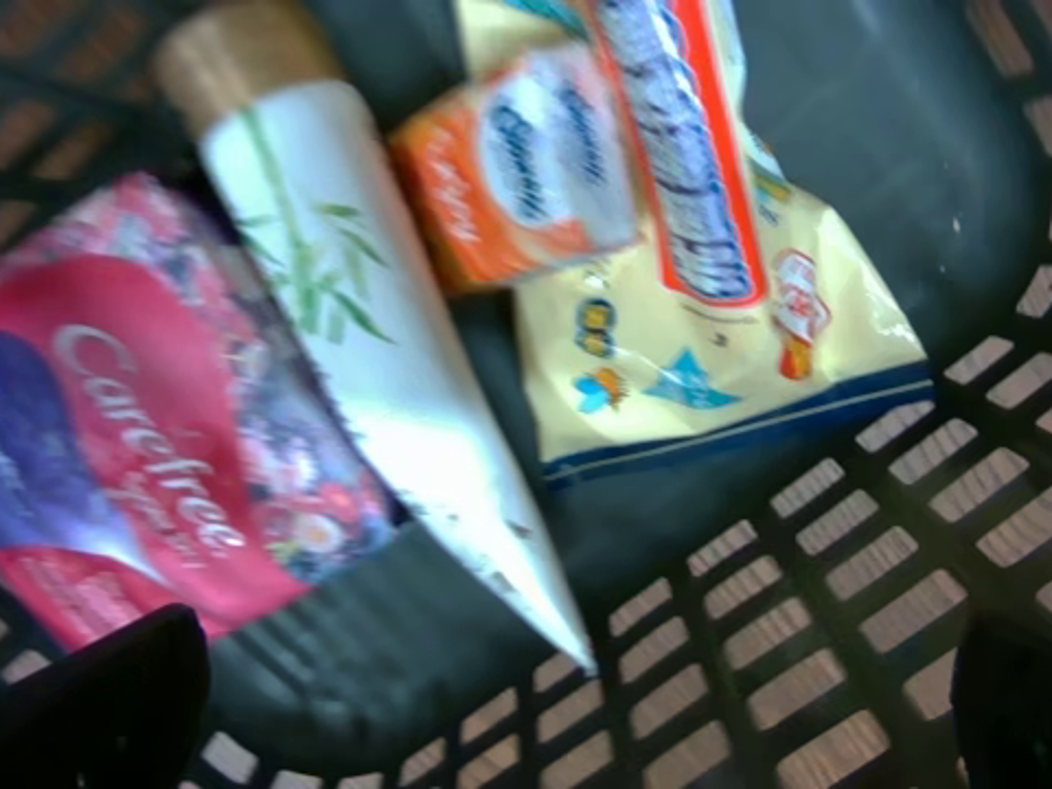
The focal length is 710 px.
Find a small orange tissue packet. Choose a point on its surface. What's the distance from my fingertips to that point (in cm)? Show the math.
Where the fingertips would meet: pixel (562, 648), depth ≈ 9.5 cm
Small orange tissue packet: pixel (507, 154), depth ≈ 19.3 cm
Forward = object depth - fingertip depth = 19.3 - 9.5 = 9.8 cm
Right of the fingertips ≈ -1.6 cm
Down from the fingertips ≈ -9.9 cm
Straight-line distance = sqrt(forward^2 + right^2 + down^2) = sqrt(9.8^2 + (-1.6)^2 + (-9.9)^2) = 14.0 cm
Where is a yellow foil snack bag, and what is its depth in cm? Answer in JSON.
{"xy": [726, 336], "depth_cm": 22.3}
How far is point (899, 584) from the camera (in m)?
0.191
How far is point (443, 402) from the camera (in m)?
0.204
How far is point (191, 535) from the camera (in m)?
0.210
